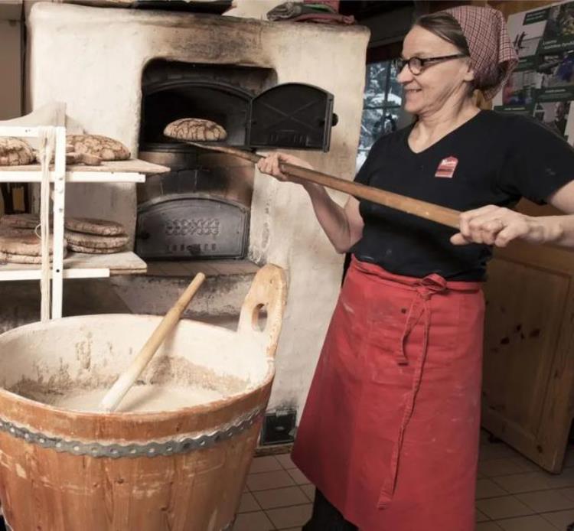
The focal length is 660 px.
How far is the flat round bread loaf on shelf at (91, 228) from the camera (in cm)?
187.1
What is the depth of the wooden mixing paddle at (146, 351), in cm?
129.6
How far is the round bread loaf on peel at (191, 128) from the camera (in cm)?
207.2
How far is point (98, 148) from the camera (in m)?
1.805
